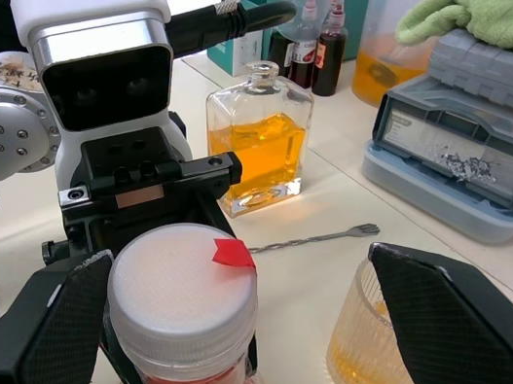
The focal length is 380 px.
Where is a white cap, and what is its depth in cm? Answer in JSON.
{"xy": [182, 306], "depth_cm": 9.0}
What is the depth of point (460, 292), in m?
0.068
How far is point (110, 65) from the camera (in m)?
0.110
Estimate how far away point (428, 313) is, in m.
0.077
